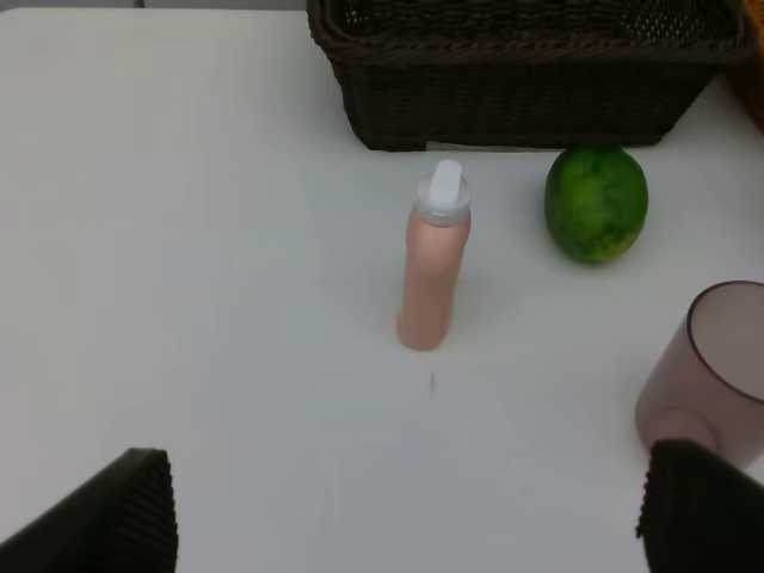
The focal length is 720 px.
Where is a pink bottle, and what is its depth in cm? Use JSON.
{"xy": [432, 264], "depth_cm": 36.8}
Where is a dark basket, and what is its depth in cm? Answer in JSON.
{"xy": [525, 84], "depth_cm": 48.0}
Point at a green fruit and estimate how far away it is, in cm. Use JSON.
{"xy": [596, 203], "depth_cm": 44.2}
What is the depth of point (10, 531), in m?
0.358
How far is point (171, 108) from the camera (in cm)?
54.4
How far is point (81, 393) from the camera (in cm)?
40.4
